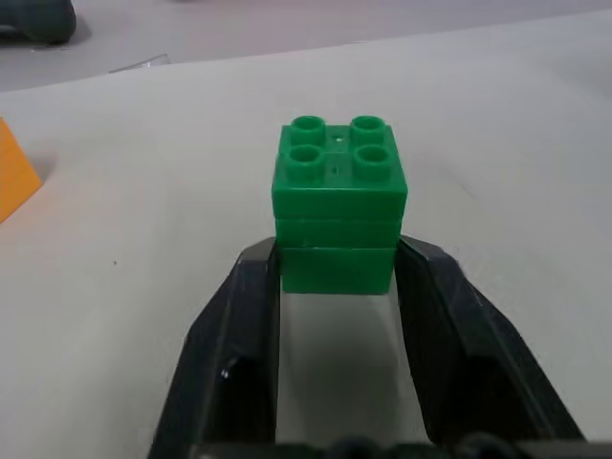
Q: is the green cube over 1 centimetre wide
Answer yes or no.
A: yes
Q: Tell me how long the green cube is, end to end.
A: roughly 4.7 centimetres
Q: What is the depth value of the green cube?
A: roughly 8.8 centimetres
